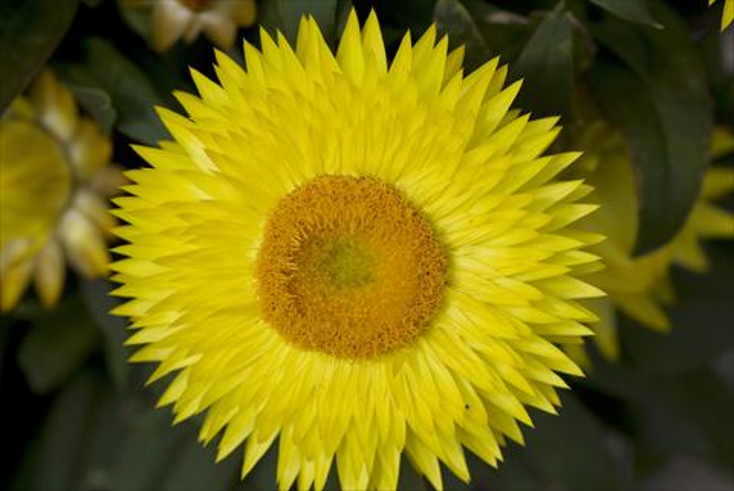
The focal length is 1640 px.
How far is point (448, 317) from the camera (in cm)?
18.6
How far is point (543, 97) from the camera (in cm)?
19.2
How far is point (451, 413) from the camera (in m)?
0.18
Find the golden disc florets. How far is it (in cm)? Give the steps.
Position in the image: (349, 268)
Endpoints: (265, 234), (438, 303)
Size in the image = sqrt((438 - 265)**2 + (303 - 234)**2) = 186 px
Physical size ~ 2.1 cm
Depth = focal length * physical size / size in the image = 1640 * 2.1 / 186 = 18.5 cm
